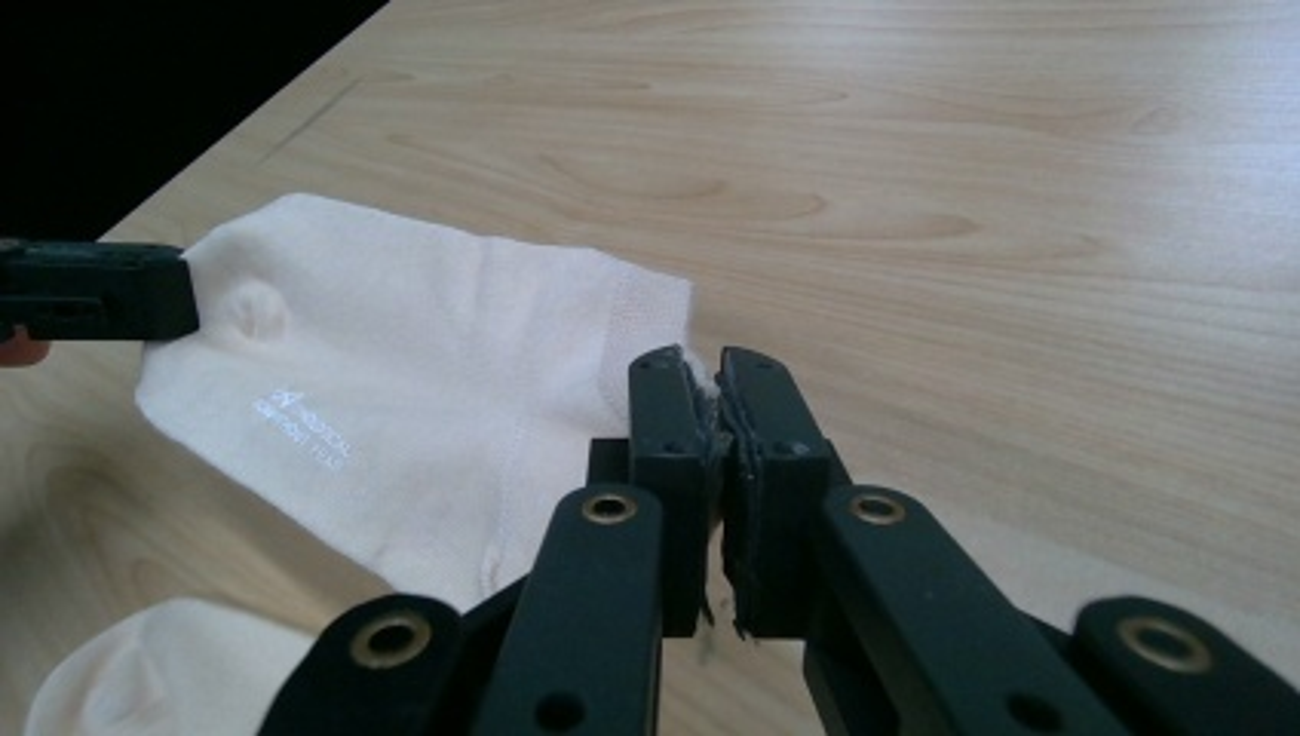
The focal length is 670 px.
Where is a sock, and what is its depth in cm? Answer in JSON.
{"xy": [393, 378], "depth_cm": 16.8}
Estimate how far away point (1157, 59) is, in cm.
23.0
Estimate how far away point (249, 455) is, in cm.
17.1
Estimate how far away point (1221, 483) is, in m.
0.146
